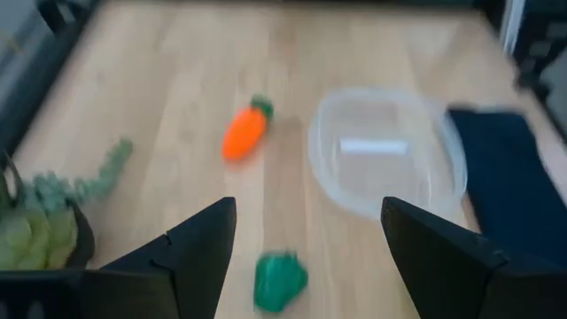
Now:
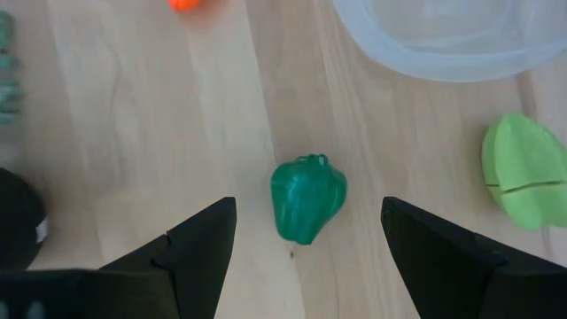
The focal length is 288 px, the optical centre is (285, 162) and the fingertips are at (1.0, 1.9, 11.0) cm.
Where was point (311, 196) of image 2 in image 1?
[281, 273]
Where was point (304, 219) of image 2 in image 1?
[274, 290]
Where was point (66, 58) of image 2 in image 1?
[150, 171]
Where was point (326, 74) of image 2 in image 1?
[305, 207]
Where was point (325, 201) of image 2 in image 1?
[290, 280]
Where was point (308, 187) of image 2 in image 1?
[281, 268]
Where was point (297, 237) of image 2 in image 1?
[267, 305]
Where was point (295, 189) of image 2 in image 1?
[272, 266]
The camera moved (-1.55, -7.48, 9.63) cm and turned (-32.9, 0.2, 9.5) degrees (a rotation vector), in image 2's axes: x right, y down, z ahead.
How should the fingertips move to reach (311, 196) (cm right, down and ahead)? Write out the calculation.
Match in image 1: (281, 273)
Lens distortion: small
With the camera's turn undone = (281, 273) rotated by (32.9, -0.2, -9.5) degrees = (284, 102)
Shift in y = 102 - 196 = -94 px
Pixels from centre = 102 - 162 = -60 px
Depth = (focal length * move down - pixels from centre * move ahead) / shift = (288 * (-7.48) - (-60) * 9.63) / (-94) = (-2154.24 - (-577.8)) / (-94) = -1576.44 / (-94) = 16.8 cm
Right of the camera = (x - centre x) * depth / focal length = (311 - 285) * 16.8 / 288 = 1.5 cm
Down from the camera = (y - centre y) * depth / focal length = (196 - 162) * 16.8 / 288 = 2.0 cm
From the fingertips = (right, down, depth) - fingertips = (1.5, 2.0, 16.8) - (1.0, 1.9, 11.0) = (0.5, 0.1, 5.8) cm
Between the fingers? no
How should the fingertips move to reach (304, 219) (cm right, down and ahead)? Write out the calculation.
Match in image 1: (274, 290)
Lens distortion: small
With the camera's turn undone = (274, 290) rotated by (32.9, -0.2, -9.5) degrees = (280, 118)
Shift in y = 118 - 219 = -101 px
Pixels from centre = 118 - 162 = -44 px
Depth = (focal length * move down - pixels from centre * move ahead) / shift = (288 * (-7.48) - (-44) * 9.63) / (-101) = (-2154.24 - (-423.72)) / (-101) = -1730.52 / (-101) = 17.1 cm
Right of the camera = (x - centre x) * depth / focal length = (304 - 285) * 17.1 / 288 = 1.1 cm
Down from the camera = (y - centre y) * depth / focal length = (219 - 162) * 17.1 / 288 = 3.4 cm
From the fingertips = (right, down, depth) - fingertips = (1.1, 3.4, 17.1) - (1.0, 1.9, 11.0) = (0.1, 1.5, 6.1) cm
Between the fingers? no
